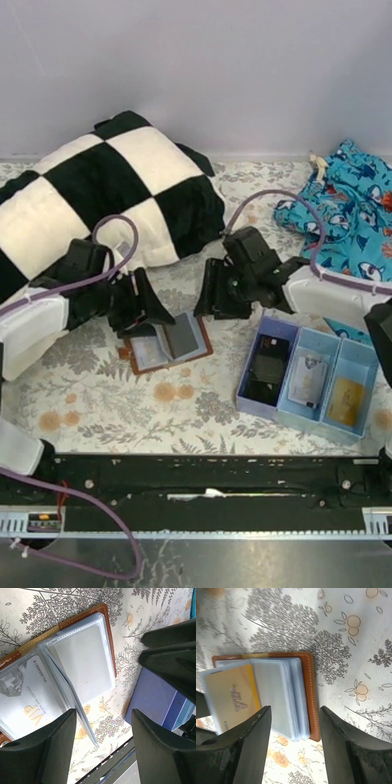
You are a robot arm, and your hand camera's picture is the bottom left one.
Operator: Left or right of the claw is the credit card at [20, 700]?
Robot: The side of the gripper that the credit card at [20, 700] is on is the left.
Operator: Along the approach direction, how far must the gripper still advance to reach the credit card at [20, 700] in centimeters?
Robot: Along the gripper's pointing direction, the credit card at [20, 700] lies ahead of the fingertips by 0.6 cm.
